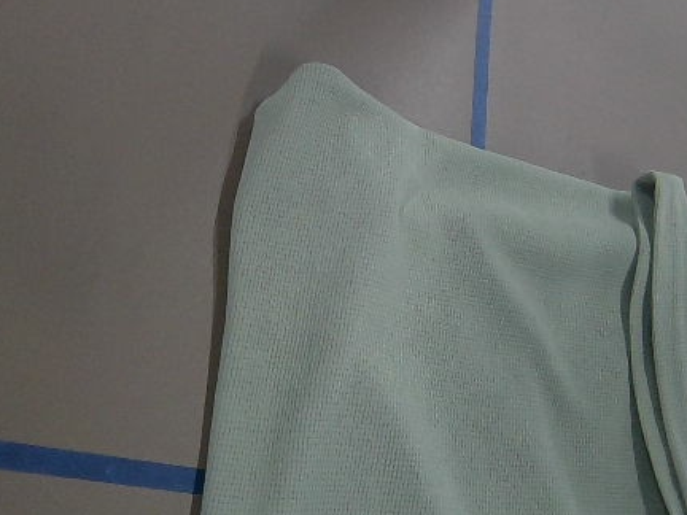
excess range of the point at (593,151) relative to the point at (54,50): 0.135 m.
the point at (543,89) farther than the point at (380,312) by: 0.095 m.
